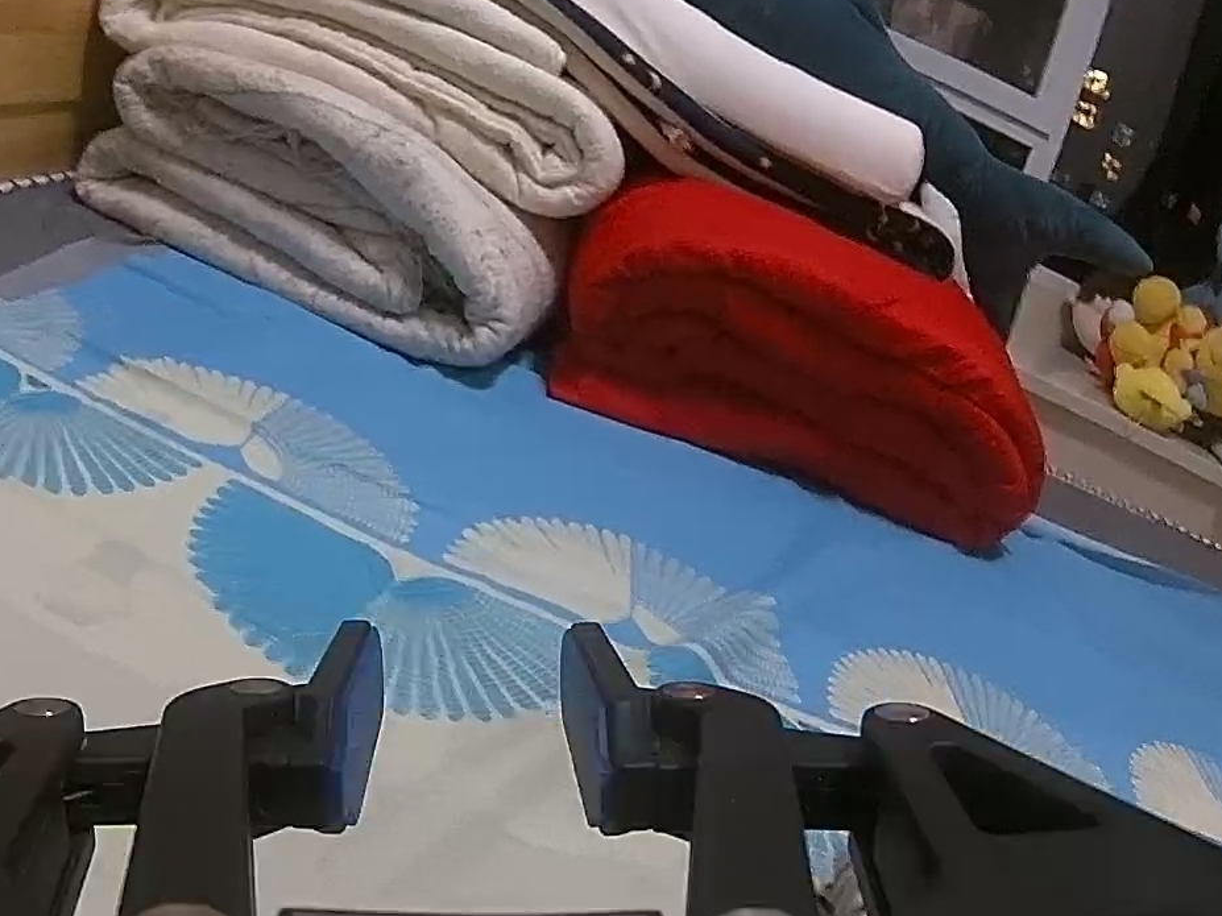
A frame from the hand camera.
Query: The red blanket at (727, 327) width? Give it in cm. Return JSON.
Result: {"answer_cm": 25.4}
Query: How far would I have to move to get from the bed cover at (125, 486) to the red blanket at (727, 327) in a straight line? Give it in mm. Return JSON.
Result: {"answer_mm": 603}
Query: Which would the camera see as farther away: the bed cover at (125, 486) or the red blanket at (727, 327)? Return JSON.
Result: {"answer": "red blanket"}
